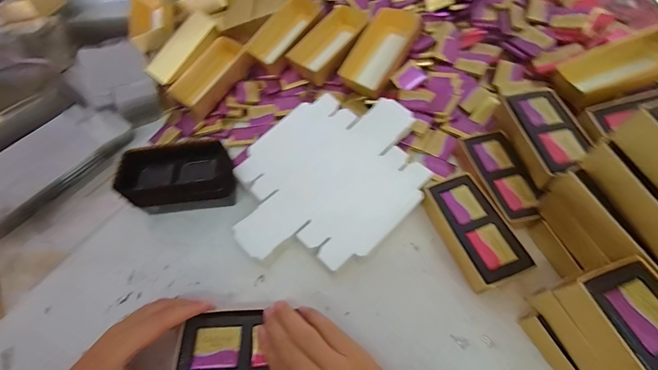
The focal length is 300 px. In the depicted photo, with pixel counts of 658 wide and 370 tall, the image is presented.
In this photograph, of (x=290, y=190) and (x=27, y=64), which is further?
(x=27, y=64)

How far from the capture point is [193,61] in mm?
437

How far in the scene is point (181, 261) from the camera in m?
0.34

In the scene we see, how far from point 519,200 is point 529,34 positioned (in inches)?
9.75

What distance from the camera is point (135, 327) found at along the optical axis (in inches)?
9.80

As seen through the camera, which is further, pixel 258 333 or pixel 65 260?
pixel 65 260

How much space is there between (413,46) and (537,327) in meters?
0.37

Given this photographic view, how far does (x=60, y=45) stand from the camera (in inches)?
19.31

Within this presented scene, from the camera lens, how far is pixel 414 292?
11.83 inches

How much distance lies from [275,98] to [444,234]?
0.987ft

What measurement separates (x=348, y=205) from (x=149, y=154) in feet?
0.76

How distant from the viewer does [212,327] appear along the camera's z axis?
0.883 ft

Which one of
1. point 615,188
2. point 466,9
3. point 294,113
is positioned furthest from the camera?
point 466,9

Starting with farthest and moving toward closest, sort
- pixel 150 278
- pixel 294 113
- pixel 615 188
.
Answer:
pixel 294 113
pixel 150 278
pixel 615 188

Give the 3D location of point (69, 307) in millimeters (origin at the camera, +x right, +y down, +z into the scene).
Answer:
(-271, 128, 315)

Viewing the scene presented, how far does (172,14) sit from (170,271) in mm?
455

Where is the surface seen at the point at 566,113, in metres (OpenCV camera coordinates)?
(0.263, -0.079, 0.334)

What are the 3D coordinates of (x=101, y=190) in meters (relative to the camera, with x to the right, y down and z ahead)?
(-0.294, 0.008, 0.390)

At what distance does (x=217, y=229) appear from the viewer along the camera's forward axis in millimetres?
353

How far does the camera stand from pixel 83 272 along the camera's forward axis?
0.33 meters

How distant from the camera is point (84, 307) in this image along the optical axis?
31.5cm

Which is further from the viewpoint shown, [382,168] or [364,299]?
[382,168]

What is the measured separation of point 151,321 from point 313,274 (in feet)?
0.49
